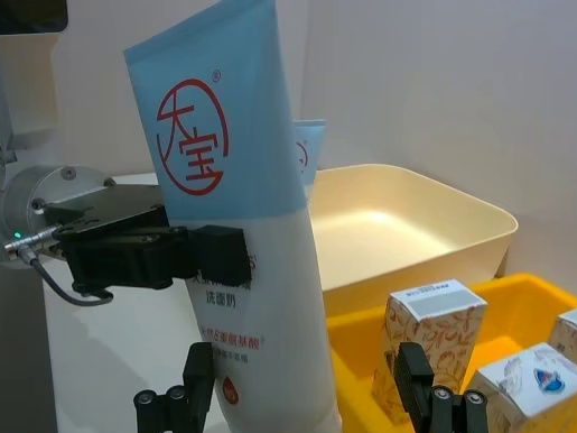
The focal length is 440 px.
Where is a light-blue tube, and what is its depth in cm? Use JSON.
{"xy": [308, 129], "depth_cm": 44.5}
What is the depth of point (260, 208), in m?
0.139
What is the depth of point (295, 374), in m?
0.161
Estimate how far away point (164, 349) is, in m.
0.398
